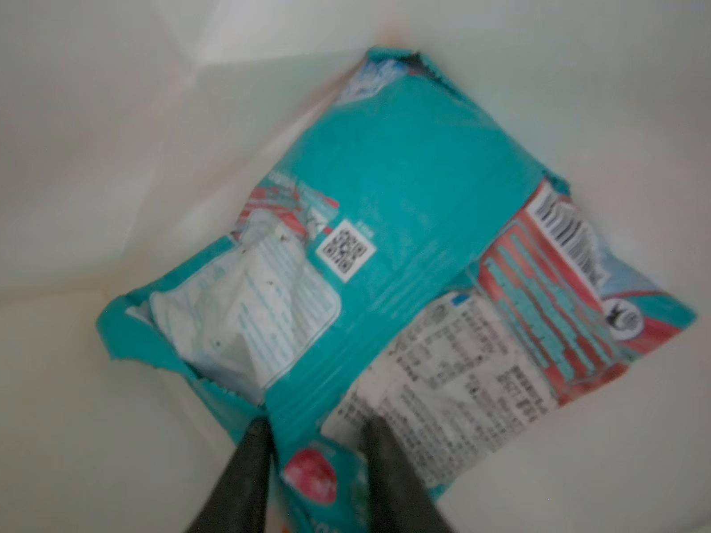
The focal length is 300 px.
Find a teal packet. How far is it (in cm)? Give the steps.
Location: (390, 285)
Endpoints: (274, 435), (546, 170)
Apparent size = sqrt((546 - 274)^2 + (435 - 170)^2) = 380 px
Real size ≈ 11.0 cm
Depth = focal length * real size / apparent size = 300 * 11.0 / 380 = 8.7 cm
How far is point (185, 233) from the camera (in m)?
0.124
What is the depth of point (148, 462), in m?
0.114
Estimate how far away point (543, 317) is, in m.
0.086
